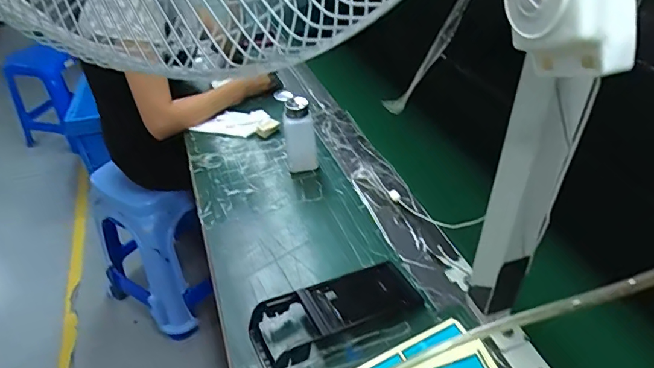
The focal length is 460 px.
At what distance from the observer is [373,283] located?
2.007 ft

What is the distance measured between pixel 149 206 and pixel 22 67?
1.229 metres

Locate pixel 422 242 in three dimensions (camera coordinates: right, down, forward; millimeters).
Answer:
(144, 89, 693)

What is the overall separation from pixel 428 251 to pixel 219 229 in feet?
1.083

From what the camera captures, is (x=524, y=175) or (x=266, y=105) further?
(x=266, y=105)

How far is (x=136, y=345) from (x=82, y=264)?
321 mm

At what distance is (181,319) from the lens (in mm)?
1390

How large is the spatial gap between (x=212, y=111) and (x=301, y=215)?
1.338 feet

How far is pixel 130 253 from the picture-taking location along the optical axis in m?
1.572

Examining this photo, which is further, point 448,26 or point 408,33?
point 408,33

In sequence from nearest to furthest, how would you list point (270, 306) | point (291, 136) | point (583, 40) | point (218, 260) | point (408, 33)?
point (583, 40), point (270, 306), point (218, 260), point (291, 136), point (408, 33)

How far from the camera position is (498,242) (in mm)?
503

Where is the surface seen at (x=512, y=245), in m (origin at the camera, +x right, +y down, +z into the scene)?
(0.199, 0.066, 0.492)

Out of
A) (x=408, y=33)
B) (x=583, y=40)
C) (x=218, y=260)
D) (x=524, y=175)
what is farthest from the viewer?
(x=408, y=33)

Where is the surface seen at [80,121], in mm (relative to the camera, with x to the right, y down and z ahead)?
(-929, -235, 1708)

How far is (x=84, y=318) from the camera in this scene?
1508 mm

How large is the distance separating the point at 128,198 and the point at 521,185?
1.073 m

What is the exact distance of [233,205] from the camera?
31.12 inches

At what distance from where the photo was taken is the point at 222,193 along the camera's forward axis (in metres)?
0.812

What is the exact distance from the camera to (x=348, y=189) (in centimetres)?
81.2

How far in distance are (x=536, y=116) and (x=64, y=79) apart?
1970 millimetres

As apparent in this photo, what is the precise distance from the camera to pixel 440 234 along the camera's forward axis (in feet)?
2.264

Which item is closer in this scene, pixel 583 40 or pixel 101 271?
pixel 583 40
